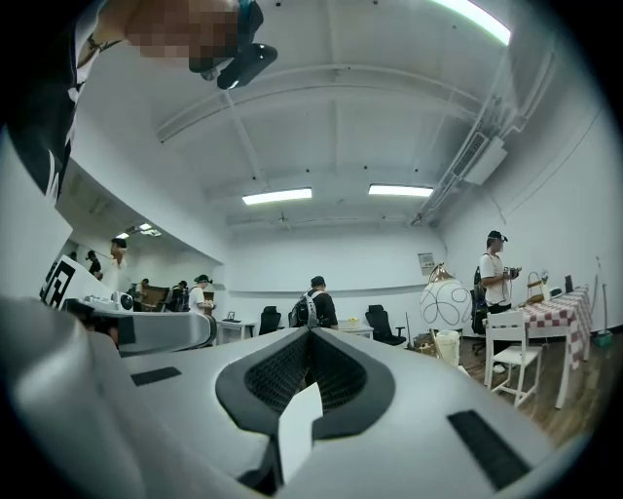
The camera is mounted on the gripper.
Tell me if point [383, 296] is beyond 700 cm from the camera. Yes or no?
No.
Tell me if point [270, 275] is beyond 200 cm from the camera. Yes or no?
Yes.
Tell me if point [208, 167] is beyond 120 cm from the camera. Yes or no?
Yes.
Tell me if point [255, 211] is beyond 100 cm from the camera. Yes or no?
Yes.
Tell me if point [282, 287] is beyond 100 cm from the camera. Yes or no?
Yes.
